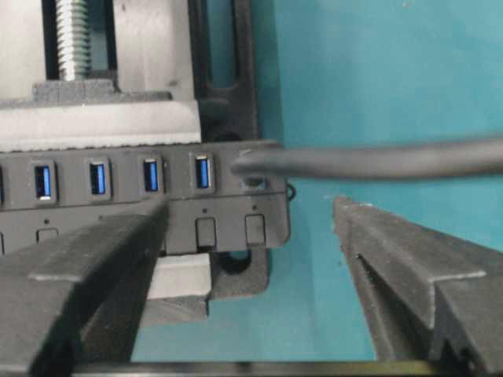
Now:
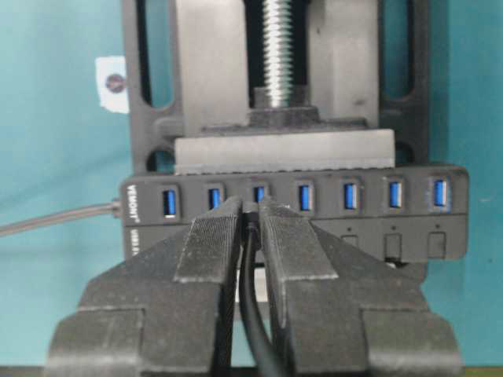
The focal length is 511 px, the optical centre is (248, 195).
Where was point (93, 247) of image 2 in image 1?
out of view
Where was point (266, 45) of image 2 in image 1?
[59, 14]
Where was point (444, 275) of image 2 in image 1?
[292, 282]
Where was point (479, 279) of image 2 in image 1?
[330, 285]
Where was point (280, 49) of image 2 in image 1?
[73, 17]
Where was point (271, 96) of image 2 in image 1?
[65, 69]
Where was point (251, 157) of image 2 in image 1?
[34, 133]
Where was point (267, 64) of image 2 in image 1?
[60, 35]
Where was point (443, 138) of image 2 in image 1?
[278, 131]
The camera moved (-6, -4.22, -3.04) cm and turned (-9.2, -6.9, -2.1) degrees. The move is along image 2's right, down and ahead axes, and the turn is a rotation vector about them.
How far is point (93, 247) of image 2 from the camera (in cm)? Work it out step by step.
In image 1: out of view, so can't triangulate
Depth: about 29.6 cm
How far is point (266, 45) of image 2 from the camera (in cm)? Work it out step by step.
In image 1: (59, 14)
Lens distortion: small
Corrected for the turn = (59, 14) rotated by (9.2, 6.9, 2.1) degrees = (124, -82)
Disparity in x = 124 - 266 = -142 px
Pixels from centre = 124 - 248 = -124 px
Depth = (focal length * move right - pixels from centre * move ahead) / disparity = (511 * (-6) - (-124) * (-3.04)) / (-142) = (-3066 - 376.96) / (-142) = -3442.96 / (-142) = 24.2 cm
